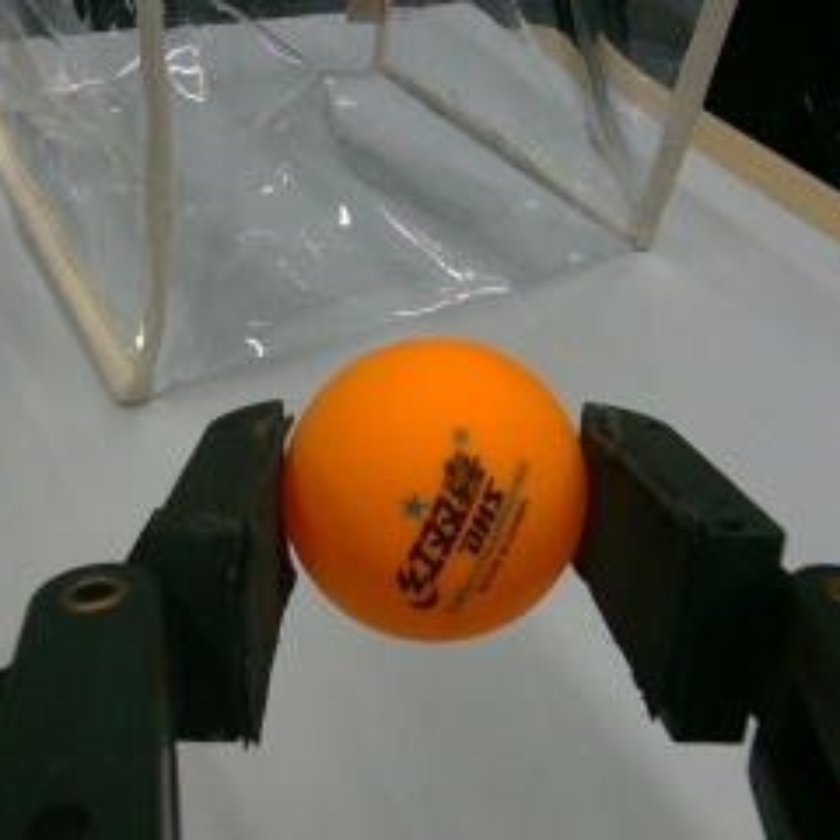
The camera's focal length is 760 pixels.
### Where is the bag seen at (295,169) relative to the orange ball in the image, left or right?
left

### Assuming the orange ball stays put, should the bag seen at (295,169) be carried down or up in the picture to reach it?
down

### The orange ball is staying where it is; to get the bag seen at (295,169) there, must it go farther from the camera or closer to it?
closer

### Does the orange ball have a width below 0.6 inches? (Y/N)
N

